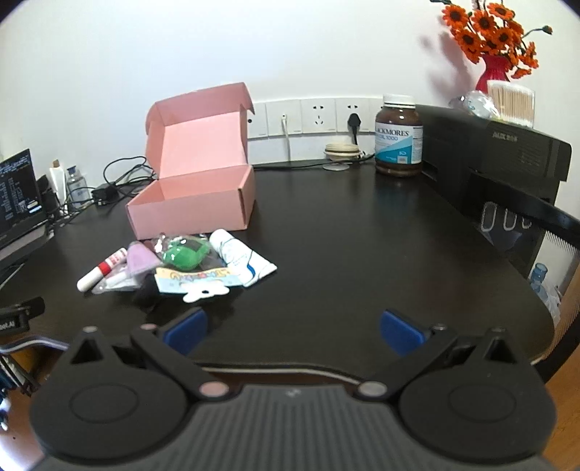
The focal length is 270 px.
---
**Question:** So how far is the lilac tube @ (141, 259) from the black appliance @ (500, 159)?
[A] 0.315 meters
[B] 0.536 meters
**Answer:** B

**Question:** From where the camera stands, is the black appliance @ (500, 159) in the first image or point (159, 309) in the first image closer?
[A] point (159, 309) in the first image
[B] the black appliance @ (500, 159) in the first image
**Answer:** A

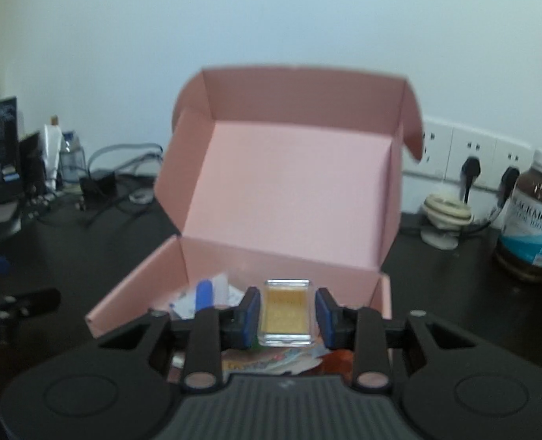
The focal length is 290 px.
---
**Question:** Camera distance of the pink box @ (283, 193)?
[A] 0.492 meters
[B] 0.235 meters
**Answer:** B

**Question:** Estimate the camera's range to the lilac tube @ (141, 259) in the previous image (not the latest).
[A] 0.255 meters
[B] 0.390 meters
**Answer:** A

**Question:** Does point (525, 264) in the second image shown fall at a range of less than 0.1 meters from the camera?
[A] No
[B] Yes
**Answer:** A

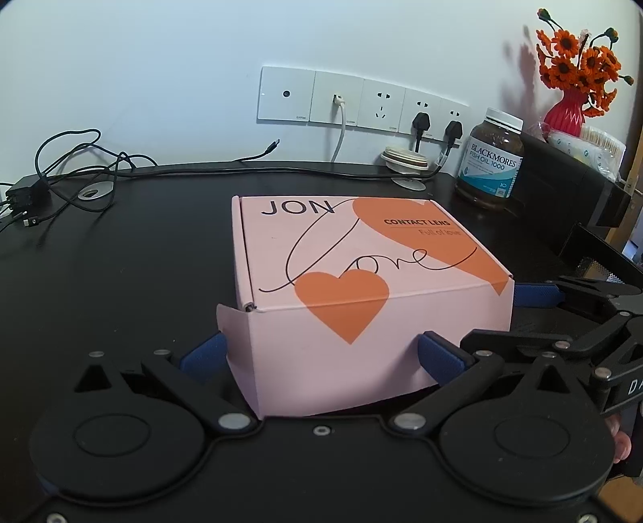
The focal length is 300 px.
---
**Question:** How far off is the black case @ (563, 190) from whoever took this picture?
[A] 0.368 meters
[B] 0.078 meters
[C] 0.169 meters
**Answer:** A

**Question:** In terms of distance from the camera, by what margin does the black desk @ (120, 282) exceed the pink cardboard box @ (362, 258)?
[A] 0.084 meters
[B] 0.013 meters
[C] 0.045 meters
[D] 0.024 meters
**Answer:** C

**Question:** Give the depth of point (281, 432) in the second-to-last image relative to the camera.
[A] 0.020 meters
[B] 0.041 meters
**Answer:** B

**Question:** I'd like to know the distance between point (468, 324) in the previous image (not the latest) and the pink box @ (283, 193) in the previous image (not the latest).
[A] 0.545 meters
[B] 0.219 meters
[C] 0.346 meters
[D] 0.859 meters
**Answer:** B

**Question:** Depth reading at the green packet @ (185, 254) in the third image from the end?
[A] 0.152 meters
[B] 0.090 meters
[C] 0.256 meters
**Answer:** C

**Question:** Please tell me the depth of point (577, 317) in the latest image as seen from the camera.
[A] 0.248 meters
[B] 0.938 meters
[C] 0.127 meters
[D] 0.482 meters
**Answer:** A

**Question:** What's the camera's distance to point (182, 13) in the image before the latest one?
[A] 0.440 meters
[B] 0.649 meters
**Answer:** A

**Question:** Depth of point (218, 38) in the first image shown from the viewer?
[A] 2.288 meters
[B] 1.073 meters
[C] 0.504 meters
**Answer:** C

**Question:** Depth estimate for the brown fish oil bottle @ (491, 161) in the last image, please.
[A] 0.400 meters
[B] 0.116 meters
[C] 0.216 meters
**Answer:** A

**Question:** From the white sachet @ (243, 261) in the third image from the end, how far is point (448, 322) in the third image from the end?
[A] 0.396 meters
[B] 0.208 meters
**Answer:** B

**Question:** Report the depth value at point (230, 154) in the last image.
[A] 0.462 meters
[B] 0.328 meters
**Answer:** A

